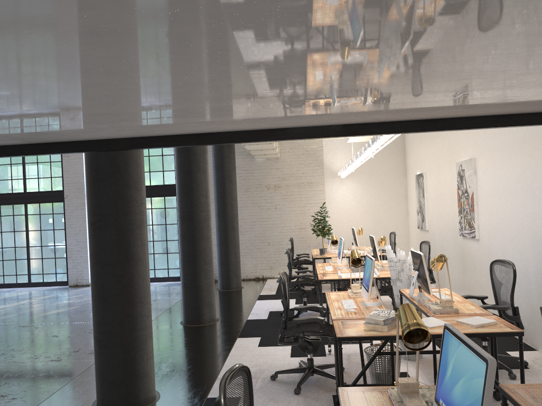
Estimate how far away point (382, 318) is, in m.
3.77
